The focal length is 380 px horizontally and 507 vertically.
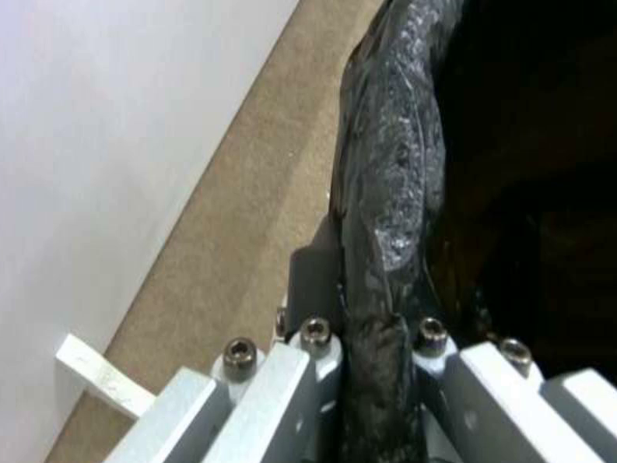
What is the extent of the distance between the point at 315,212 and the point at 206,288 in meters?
0.204

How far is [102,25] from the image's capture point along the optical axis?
0.367 m

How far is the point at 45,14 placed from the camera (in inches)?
12.19

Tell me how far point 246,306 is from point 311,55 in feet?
1.521

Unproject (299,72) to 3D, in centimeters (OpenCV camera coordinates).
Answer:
(-1.9, -25.1, 80.9)

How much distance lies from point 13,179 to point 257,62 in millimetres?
505

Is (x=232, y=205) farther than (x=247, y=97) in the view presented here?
No

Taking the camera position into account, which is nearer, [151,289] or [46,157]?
[46,157]

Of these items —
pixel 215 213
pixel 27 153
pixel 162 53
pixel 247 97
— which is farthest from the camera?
pixel 247 97

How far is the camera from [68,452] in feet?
1.534

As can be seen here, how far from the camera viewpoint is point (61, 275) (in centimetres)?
39.7

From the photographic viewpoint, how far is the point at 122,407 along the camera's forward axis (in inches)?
17.91

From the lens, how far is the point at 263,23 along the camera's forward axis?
727 millimetres

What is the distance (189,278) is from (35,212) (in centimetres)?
25.8

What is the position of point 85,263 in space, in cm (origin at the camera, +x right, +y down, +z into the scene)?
(-25.0, 2.7, 42.7)

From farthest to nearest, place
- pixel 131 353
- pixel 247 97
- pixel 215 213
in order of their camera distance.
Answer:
pixel 247 97, pixel 215 213, pixel 131 353

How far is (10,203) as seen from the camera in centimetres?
32.1

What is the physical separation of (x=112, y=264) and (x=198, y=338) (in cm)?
14.1

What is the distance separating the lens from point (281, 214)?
65.2 cm

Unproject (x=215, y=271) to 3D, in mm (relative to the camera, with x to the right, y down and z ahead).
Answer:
(-145, 48, 596)

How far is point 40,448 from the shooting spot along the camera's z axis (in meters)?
0.433

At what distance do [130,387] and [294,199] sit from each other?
338 mm
